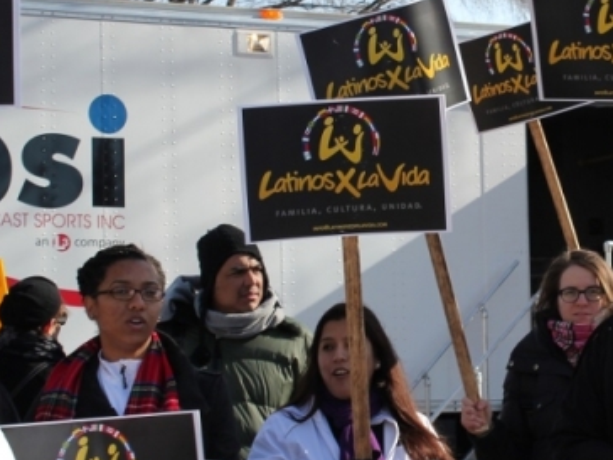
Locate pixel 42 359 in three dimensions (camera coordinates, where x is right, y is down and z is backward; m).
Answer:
(-1.03, 0.51, -5.97)

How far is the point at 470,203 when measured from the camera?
9756 millimetres

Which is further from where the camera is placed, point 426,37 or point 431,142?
point 426,37

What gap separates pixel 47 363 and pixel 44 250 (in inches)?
99.0

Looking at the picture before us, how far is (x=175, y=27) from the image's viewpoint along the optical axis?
8.99m

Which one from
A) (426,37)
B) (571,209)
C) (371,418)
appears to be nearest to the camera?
(371,418)

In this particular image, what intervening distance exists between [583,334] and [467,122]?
4.62 metres

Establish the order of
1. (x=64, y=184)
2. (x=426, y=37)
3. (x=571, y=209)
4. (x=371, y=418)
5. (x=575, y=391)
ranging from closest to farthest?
(x=575, y=391)
(x=371, y=418)
(x=426, y=37)
(x=64, y=184)
(x=571, y=209)

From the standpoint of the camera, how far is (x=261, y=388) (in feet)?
19.3

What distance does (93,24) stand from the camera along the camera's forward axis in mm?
8777

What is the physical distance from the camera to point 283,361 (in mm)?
5948

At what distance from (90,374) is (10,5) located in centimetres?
113

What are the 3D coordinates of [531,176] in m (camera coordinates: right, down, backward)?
(1.61, -0.39, -10.68)

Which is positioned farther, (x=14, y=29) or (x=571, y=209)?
(x=571, y=209)

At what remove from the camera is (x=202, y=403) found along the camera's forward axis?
461 cm

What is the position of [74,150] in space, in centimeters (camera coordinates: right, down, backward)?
(-130, -44, -860)

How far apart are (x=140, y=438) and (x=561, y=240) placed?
289 inches

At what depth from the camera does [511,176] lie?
32.4ft

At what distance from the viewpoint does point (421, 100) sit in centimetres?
502

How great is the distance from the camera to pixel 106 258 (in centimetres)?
477

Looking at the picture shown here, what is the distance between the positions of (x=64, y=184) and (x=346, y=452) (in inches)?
160

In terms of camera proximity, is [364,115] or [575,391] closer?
[575,391]

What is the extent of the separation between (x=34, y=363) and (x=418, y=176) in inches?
73.6
